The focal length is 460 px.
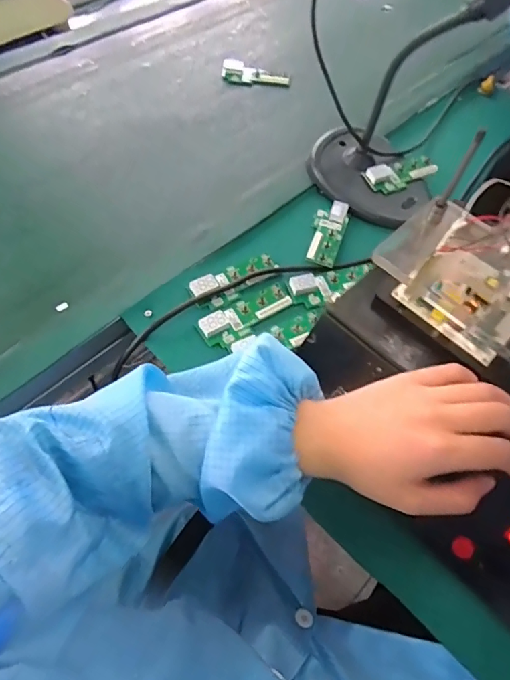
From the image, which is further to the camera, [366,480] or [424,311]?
[424,311]

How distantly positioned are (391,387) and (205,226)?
11.66 inches

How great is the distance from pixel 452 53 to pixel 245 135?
380mm

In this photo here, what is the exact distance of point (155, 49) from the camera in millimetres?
718

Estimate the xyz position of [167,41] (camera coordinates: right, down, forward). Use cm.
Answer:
(-13.9, -47.4, 73.1)

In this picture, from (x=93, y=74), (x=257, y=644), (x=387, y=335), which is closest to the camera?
(x=387, y=335)

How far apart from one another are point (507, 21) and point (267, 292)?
62.0 cm

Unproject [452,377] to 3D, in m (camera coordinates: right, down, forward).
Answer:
(0.130, 0.025, 0.304)

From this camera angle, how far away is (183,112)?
635mm

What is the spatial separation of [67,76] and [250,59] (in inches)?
10.68

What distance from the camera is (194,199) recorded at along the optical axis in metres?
0.53

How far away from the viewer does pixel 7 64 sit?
66.2cm

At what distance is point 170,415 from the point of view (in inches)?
12.45

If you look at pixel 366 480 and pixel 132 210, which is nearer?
pixel 366 480

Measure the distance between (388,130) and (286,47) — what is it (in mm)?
258

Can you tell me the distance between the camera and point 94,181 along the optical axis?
1.723 ft

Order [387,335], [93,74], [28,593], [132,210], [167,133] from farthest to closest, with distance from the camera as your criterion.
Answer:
[93,74] > [167,133] > [132,210] > [387,335] > [28,593]

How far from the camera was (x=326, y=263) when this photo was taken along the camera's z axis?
497 mm

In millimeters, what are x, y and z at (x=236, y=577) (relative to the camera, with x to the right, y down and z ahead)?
(-20, 263, 509)

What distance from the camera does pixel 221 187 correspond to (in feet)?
1.78

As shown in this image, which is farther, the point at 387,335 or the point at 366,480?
the point at 387,335

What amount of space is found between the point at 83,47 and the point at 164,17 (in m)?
0.16

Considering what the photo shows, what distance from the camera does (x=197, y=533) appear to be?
20.70 inches
